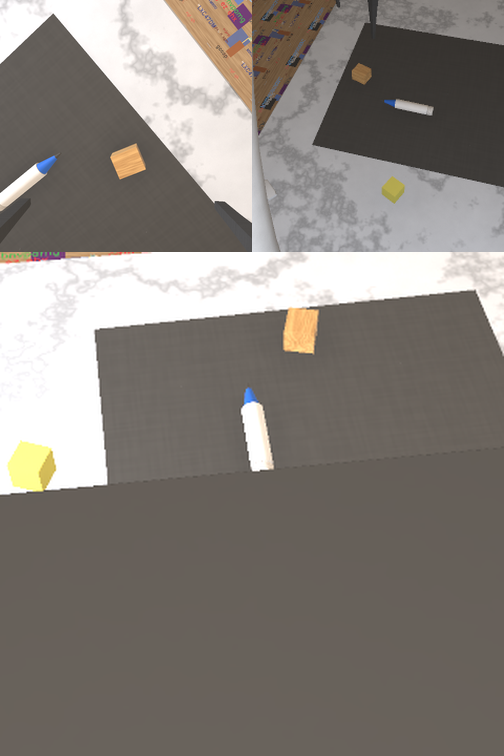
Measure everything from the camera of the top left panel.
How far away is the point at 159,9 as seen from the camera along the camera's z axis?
26.8 centimetres

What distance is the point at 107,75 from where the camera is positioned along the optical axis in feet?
0.910

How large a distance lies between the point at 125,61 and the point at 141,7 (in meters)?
0.059

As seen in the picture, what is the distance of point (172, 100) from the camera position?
0.277 meters

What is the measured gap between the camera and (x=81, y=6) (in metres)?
0.271

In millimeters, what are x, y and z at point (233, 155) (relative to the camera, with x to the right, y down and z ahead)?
(118, 32, 280)

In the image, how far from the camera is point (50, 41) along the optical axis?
0.903 feet

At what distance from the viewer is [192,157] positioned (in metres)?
0.282

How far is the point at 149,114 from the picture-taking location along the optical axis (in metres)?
0.279

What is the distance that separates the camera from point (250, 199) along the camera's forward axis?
0.283 meters

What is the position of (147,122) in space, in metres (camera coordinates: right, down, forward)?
(0.024, -0.004, 0.280)

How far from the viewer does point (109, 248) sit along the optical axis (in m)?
0.296

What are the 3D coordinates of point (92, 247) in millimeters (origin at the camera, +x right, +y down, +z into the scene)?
(-40, 144, 297)
